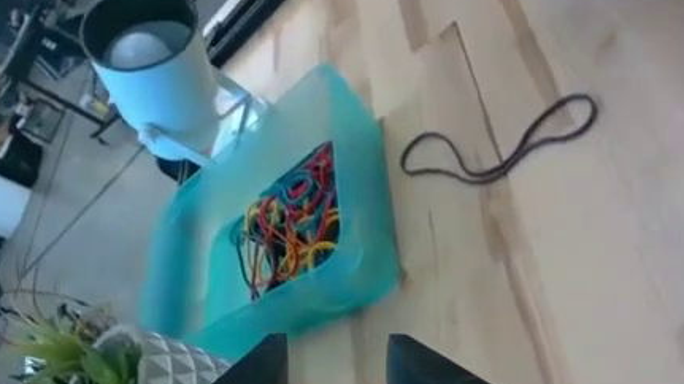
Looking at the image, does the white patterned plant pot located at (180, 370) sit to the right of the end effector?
no
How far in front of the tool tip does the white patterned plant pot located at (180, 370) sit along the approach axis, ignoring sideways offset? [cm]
17.6
